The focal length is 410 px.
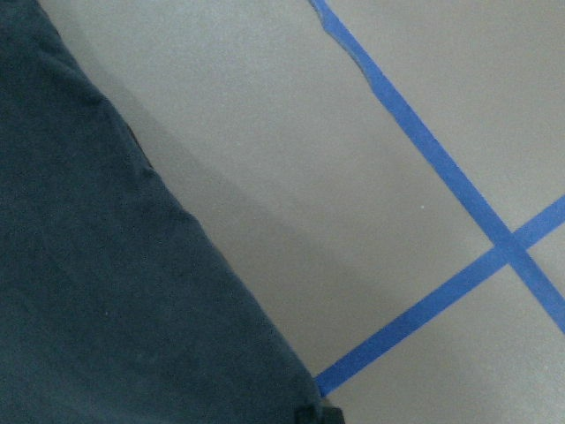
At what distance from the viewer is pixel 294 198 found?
0.682ft

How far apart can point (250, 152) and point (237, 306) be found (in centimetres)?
7.8

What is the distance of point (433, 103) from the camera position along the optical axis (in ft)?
0.671

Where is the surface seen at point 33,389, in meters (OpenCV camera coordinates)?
(-0.119, 0.084, 0.192)

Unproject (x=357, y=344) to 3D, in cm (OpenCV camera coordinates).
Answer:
(3.6, 6.6, 19.9)

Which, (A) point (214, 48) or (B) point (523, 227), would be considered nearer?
(B) point (523, 227)

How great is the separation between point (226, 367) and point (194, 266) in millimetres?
49

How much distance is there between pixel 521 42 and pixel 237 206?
0.164m

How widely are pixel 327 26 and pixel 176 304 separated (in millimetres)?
160

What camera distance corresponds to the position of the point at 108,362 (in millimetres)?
191

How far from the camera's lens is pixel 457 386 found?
19.4 centimetres

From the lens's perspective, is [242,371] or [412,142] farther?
[412,142]

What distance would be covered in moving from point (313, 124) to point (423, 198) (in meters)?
0.066

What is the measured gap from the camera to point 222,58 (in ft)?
0.713

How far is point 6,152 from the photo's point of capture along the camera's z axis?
209mm

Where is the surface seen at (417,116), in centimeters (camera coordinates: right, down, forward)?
(6.7, -4.7, 20.5)

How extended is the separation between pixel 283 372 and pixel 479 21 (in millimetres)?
195

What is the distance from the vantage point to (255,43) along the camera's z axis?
21.6 cm

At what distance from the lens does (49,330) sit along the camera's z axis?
0.196 m

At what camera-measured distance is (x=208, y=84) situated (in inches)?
8.54
